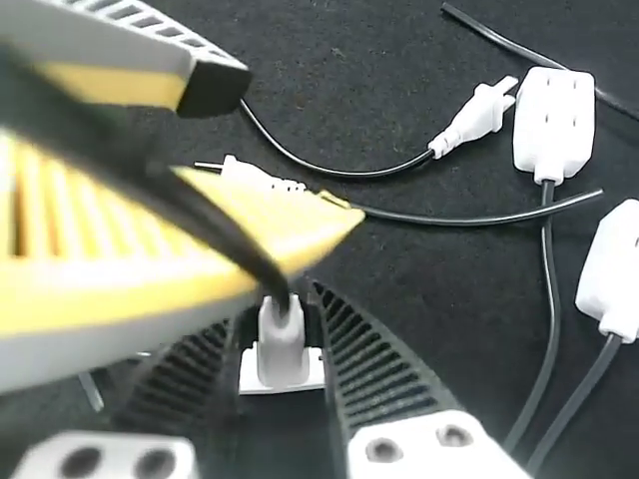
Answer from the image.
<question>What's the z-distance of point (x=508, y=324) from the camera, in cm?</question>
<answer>18.3 centimetres</answer>
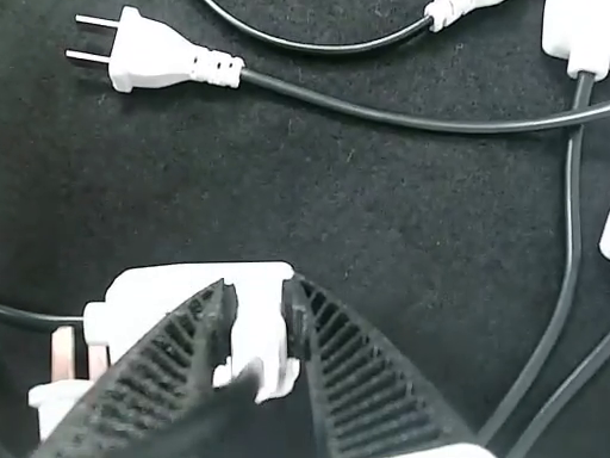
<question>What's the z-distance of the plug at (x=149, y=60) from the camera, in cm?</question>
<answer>15.6 centimetres</answer>
